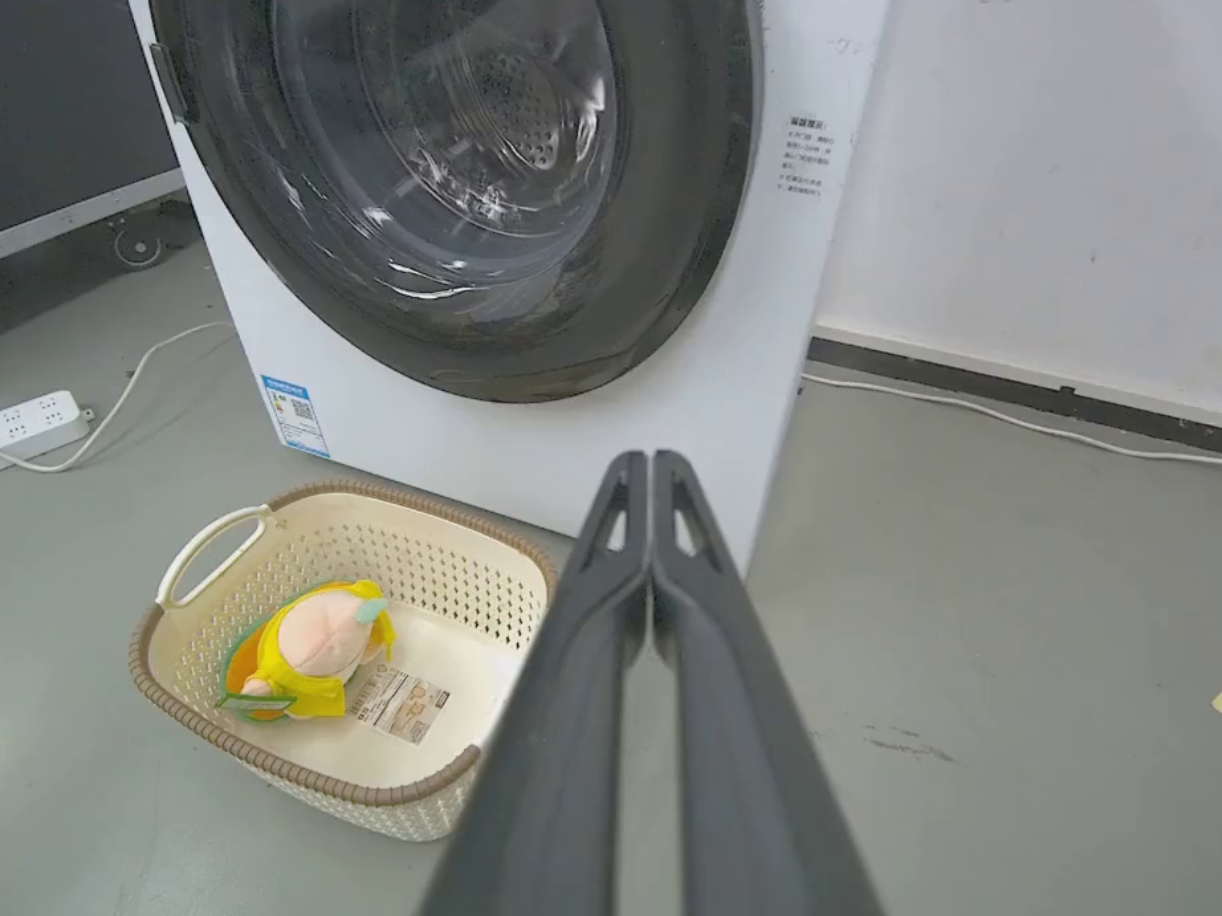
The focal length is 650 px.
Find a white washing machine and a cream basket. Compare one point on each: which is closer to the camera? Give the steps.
White washing machine: at (516, 149), depth ~ 53.0 cm
Cream basket: at (463, 575), depth ~ 62.7 cm
Compare the depths: 53.0 < 62.7
Answer: white washing machine
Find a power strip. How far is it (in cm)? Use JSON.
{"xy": [28, 430], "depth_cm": 84.6}
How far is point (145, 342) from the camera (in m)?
1.073
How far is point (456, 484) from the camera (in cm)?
75.1
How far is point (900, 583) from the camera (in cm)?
75.3
